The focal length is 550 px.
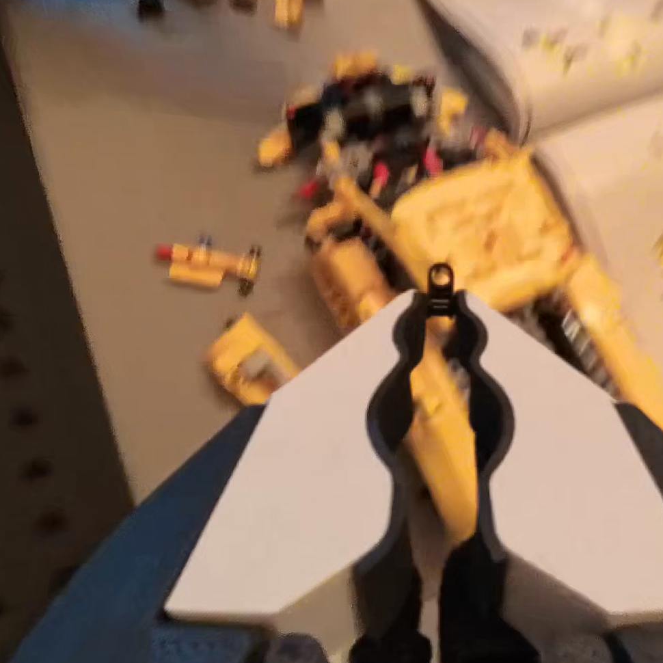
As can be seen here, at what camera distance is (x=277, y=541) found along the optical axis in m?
0.074

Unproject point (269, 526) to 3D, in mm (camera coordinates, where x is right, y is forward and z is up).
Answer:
(-7, 76, -26)

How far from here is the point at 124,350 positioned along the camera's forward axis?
0.911 ft

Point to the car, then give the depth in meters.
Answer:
(452, 217), 0.227 meters

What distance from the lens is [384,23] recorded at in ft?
1.151

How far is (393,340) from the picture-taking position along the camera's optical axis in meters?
0.113

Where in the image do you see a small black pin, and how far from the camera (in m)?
(439, 283), 0.150 m

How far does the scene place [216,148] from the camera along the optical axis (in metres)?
0.316

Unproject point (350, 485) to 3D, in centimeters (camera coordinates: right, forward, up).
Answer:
(0.4, 8.0, -2.3)

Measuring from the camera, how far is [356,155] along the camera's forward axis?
0.935 feet

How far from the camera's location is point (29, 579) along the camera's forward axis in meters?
0.224

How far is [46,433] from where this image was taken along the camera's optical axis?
245mm
